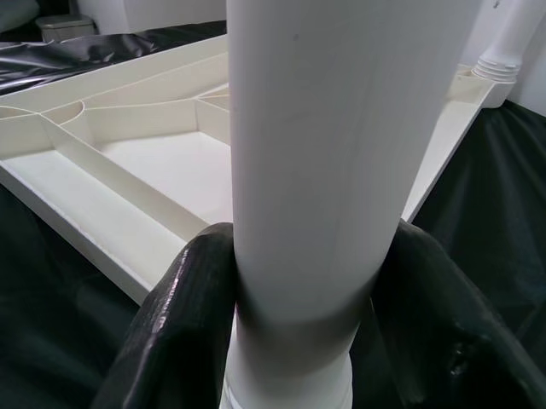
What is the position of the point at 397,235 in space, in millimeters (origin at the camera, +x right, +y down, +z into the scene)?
(26, 8, 72)

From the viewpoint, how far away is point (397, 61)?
5.0 centimetres

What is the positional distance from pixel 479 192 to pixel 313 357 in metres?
0.259

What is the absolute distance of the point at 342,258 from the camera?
0.063 m

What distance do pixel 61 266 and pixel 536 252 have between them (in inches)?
11.70

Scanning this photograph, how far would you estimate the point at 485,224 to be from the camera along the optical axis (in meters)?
0.248

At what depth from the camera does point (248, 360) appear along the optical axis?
8.4 cm

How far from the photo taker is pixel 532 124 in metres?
0.407

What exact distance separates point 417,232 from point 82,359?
0.149m

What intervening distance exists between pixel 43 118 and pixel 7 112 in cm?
3.0

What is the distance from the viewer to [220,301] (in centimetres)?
6.2

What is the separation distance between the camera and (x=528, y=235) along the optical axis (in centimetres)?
24.6

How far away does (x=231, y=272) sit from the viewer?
2.76 inches

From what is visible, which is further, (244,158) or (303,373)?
(303,373)

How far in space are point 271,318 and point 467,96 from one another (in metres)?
0.440

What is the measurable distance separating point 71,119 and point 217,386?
0.853ft

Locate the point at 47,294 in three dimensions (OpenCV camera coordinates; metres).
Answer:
(-0.112, 0.048, 0.169)

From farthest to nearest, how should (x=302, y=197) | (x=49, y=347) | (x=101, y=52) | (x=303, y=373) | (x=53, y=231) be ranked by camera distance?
1. (x=101, y=52)
2. (x=53, y=231)
3. (x=49, y=347)
4. (x=303, y=373)
5. (x=302, y=197)

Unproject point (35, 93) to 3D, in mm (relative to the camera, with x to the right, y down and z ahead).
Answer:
(-187, -82, 270)

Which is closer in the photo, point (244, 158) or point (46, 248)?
point (244, 158)

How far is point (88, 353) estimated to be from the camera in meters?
0.150

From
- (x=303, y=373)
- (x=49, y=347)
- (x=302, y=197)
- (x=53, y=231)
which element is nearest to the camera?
(x=302, y=197)

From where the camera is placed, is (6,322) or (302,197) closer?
(302,197)
